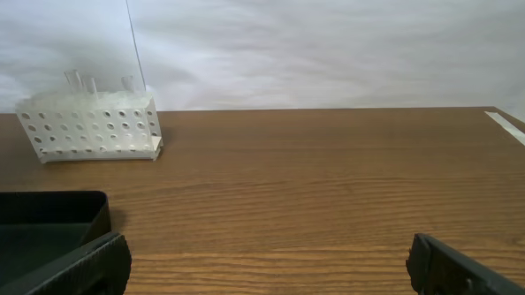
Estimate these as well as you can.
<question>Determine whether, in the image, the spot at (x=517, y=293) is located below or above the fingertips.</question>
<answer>Below.</answer>
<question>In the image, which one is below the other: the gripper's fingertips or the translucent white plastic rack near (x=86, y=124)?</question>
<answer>The gripper's fingertips.</answer>
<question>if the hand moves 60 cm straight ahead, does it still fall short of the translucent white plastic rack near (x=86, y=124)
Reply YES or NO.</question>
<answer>NO.</answer>
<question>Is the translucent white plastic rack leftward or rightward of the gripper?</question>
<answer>Left.</answer>
